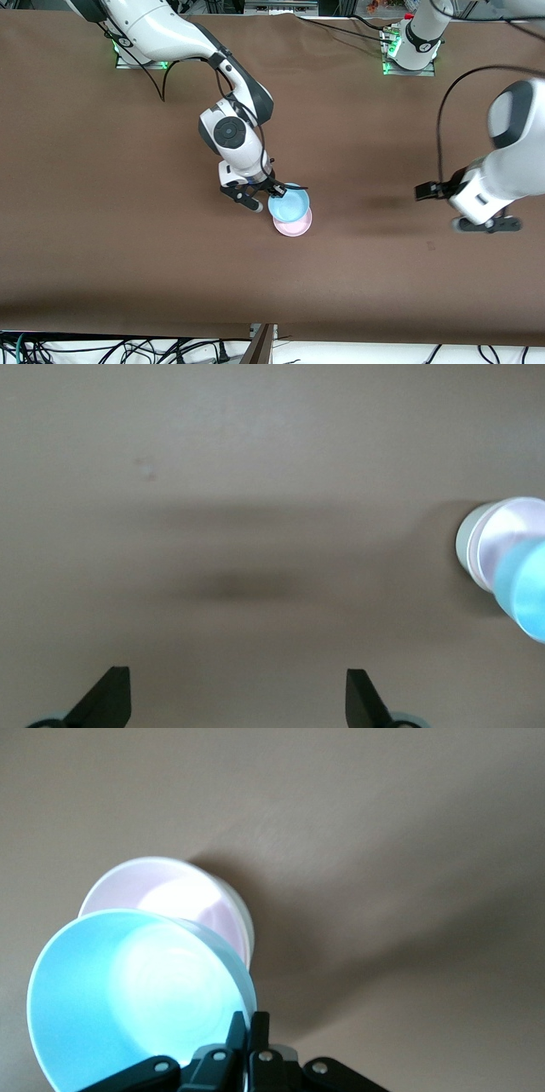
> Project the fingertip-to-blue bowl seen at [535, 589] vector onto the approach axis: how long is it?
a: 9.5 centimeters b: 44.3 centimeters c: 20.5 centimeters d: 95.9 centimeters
c
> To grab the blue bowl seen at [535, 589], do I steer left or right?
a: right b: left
a
